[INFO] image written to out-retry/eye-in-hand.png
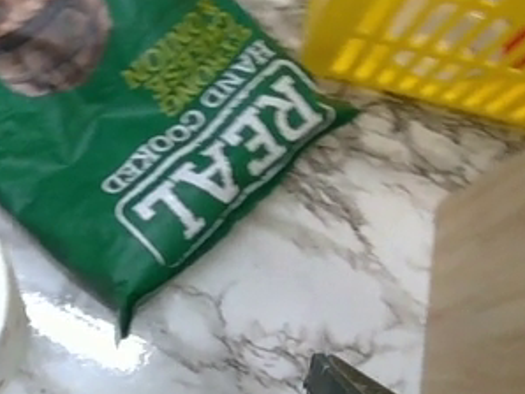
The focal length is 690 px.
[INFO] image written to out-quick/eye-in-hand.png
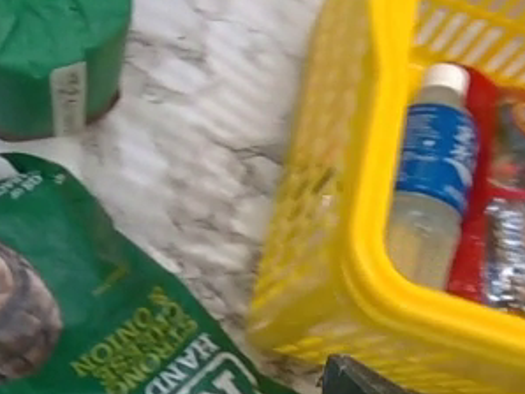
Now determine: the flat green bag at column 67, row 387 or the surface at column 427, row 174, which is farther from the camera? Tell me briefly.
I'd go with the surface at column 427, row 174.
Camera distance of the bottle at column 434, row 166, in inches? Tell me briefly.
Its depth is about 18.2 in.
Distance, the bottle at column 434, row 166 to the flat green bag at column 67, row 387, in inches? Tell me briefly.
Around 10.5 in.
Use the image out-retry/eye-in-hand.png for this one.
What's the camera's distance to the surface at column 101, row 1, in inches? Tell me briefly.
It's roughly 14.6 in from the lens.
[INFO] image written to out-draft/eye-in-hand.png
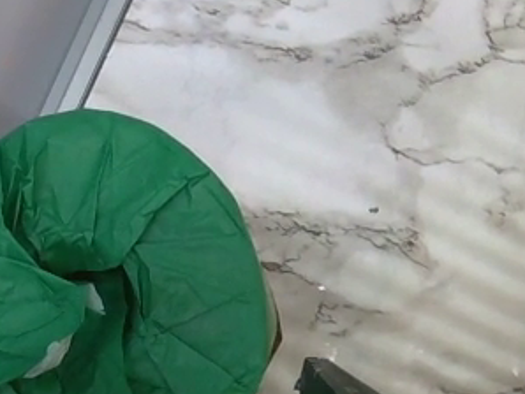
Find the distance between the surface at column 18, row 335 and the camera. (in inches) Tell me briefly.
7.0 in, roughly.
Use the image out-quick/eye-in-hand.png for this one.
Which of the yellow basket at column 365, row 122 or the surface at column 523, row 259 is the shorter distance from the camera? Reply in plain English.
The yellow basket at column 365, row 122, by the look of it.
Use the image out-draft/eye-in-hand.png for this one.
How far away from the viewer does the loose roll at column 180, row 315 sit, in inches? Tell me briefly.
I'd say 7.7 in.
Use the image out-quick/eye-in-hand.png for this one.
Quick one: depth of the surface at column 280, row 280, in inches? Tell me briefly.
The surface at column 280, row 280 sits about 15.1 in away.
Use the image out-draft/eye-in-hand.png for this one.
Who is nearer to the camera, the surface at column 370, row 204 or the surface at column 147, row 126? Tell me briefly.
I'd say the surface at column 147, row 126.
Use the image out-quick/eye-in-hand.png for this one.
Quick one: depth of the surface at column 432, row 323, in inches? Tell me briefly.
That's 8.9 in.
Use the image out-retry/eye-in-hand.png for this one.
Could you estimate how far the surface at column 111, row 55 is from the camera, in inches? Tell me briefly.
That's 14.8 in.
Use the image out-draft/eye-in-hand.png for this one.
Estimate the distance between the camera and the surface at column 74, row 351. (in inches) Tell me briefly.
About 7.4 in.
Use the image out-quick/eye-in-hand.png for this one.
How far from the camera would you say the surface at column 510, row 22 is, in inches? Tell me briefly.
20.7 in, roughly.
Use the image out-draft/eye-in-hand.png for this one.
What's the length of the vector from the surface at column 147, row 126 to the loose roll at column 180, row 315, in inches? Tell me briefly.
The distance is about 2.3 in.
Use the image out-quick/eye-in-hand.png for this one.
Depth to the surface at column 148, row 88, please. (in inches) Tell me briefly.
19.5 in or so.
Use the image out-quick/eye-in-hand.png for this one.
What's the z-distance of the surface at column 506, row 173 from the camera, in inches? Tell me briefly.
That's 19.5 in.
